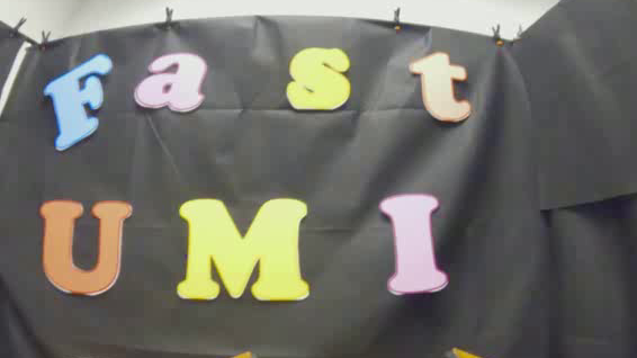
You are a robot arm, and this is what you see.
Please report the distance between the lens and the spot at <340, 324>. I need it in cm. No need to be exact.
90

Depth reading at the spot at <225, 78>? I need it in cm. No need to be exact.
114

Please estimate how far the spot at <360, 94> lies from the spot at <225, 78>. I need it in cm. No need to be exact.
45

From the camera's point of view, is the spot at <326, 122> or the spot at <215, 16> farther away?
spot at <215, 16>

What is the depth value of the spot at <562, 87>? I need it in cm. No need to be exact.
92

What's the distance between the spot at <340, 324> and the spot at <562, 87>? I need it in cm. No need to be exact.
105

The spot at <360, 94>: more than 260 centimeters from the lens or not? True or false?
false

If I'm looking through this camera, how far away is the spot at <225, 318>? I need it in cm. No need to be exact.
89

